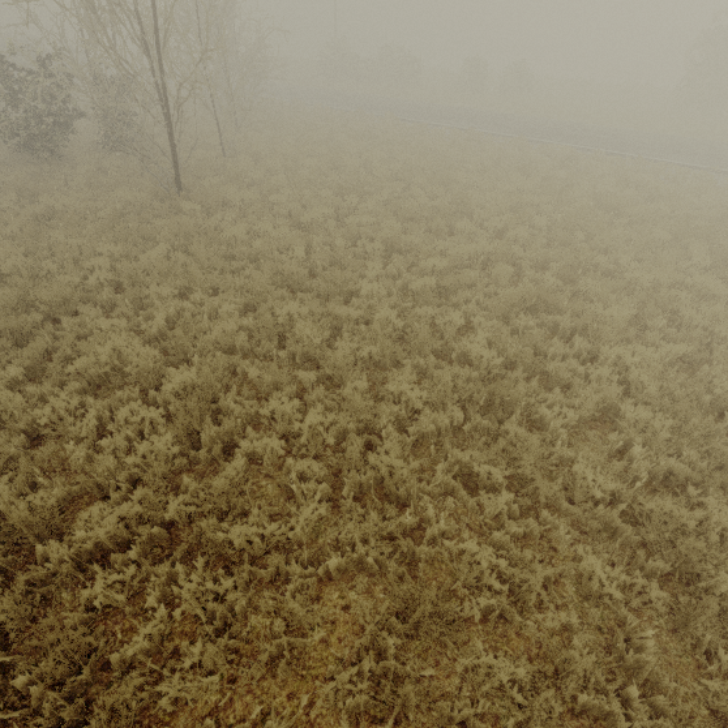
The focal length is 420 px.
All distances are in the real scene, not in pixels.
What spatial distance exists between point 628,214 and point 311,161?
11.3 m

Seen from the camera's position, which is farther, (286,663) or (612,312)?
(612,312)

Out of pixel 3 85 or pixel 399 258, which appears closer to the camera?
pixel 399 258

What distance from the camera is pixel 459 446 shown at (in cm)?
598

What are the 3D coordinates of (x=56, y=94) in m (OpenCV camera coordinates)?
(-10.65, -9.35, 14.76)

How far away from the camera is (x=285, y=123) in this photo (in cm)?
2219

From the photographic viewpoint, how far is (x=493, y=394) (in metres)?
6.14

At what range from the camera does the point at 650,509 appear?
508 cm

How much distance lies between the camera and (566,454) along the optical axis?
5.69 m

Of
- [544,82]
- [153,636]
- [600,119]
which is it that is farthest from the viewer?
[544,82]

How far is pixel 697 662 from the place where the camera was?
3940 millimetres

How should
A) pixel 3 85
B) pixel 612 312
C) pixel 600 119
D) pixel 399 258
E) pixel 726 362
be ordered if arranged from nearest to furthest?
pixel 726 362, pixel 612 312, pixel 399 258, pixel 3 85, pixel 600 119

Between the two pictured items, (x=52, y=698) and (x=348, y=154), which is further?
(x=348, y=154)

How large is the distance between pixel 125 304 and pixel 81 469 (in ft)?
13.0

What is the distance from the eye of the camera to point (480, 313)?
8363 mm

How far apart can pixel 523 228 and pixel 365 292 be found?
5713 mm

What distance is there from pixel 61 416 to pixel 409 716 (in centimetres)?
603

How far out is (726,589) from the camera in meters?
3.96

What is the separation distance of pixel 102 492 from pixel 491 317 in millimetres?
7043

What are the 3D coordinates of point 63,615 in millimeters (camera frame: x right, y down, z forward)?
(-3009, 2517, 4211)
